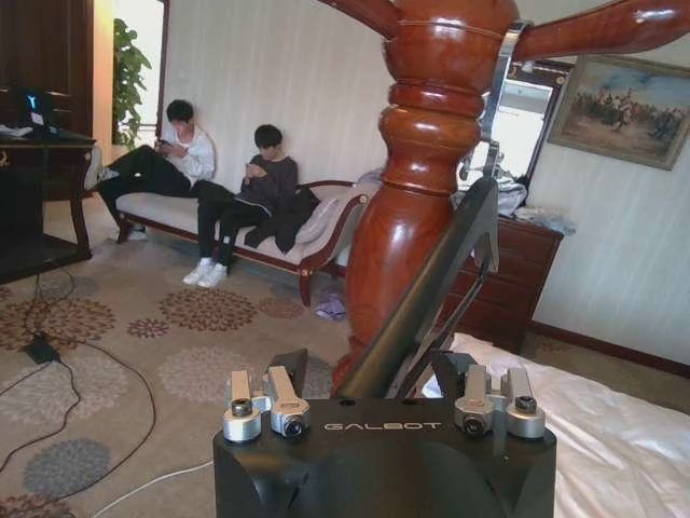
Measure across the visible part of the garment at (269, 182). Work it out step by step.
Real size ≈ 39.1 cm
Opposite edges: (260, 207), (278, 162)
Apparent size = sqrt((278 - 260)^2 + (207 - 162)^2) = 48 px
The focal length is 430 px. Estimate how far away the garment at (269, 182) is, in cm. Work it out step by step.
Depth = focal length * real size / apparent size = 430 * 39.1 / 48 = 350.3 cm
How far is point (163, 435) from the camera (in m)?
1.639
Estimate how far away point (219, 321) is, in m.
2.546
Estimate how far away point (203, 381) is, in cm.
199.4
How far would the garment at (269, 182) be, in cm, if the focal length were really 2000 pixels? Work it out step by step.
Depth = focal length * real size / apparent size = 2000 * 39.1 / 48 = 1629.2 cm
